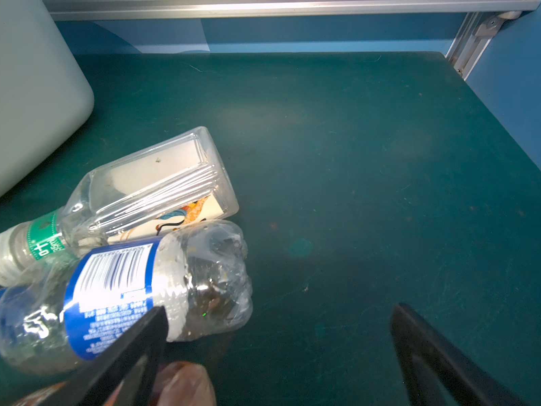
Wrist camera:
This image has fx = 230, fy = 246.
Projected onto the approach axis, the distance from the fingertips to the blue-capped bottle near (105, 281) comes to 21 millimeters.
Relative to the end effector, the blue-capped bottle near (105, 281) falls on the left.
